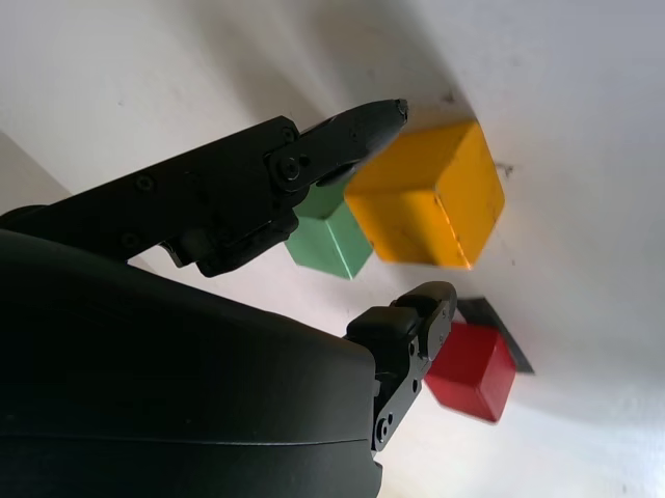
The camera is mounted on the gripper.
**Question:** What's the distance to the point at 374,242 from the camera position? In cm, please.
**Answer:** 20.2

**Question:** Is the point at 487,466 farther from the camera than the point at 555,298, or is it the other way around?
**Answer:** point at 487,466

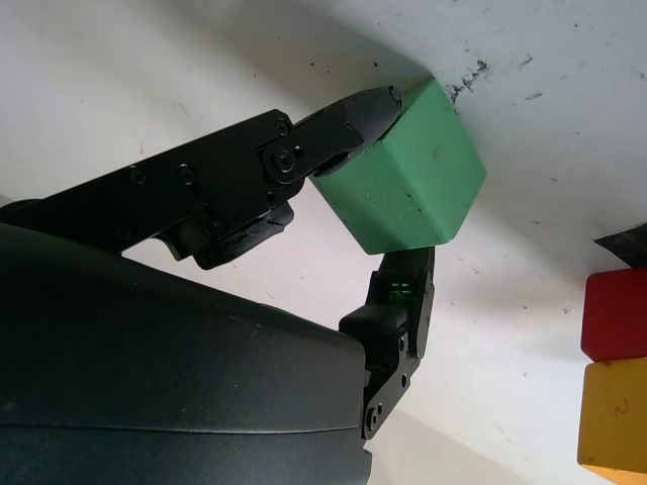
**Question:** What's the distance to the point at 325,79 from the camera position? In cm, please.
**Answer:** 18.1

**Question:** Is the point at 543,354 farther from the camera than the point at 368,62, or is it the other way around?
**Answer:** point at 543,354

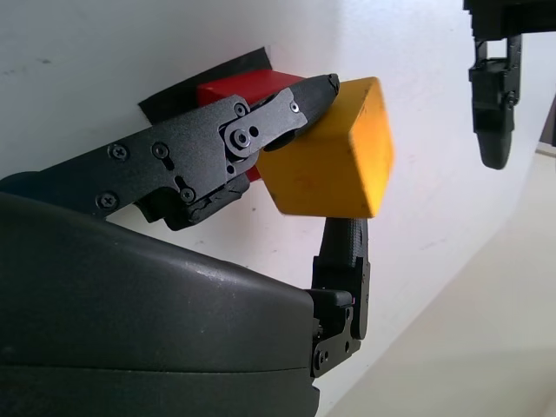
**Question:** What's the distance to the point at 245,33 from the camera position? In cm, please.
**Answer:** 20.2

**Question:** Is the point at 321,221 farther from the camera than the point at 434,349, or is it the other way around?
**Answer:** point at 434,349

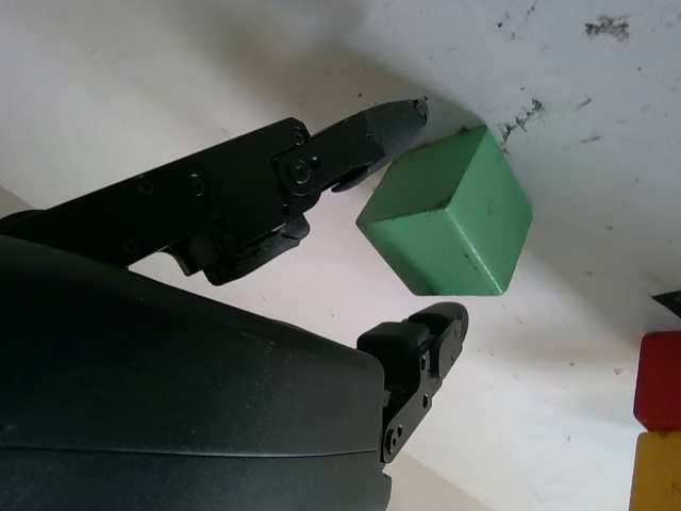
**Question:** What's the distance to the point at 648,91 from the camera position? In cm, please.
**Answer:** 12.9

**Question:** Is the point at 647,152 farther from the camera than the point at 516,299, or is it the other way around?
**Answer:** point at 516,299

